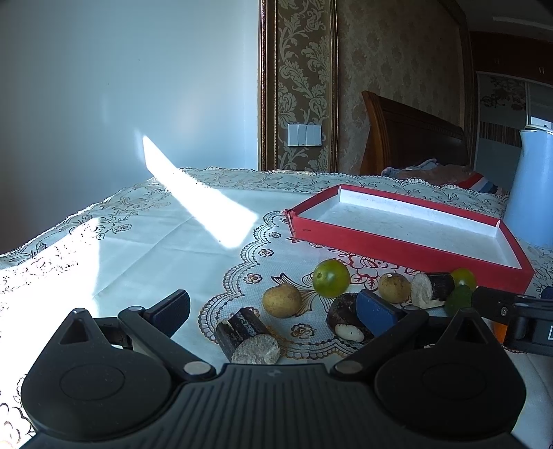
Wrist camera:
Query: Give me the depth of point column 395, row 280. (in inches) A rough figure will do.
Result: 8
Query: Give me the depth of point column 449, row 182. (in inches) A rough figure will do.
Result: 46
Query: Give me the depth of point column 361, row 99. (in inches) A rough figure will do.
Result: 46
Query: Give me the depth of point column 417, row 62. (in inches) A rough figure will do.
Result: 53
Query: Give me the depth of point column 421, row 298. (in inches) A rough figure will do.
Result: 8
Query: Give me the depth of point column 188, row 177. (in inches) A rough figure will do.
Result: 26
